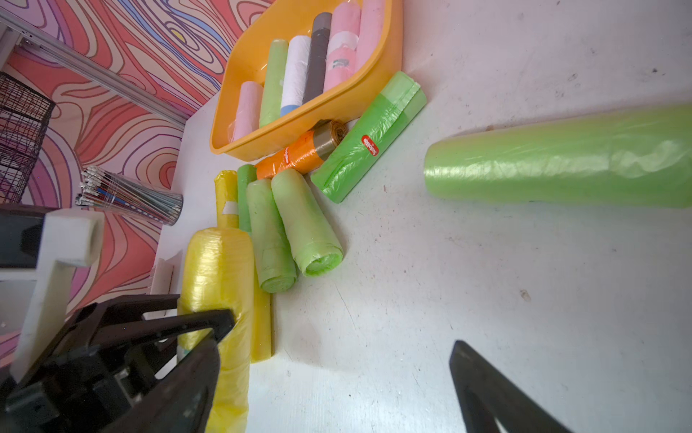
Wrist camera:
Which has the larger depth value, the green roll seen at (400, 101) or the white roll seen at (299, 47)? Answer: The white roll, it's more distant.
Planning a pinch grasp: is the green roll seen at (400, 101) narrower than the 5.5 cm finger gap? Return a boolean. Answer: True
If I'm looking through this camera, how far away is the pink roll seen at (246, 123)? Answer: 44.0 cm.
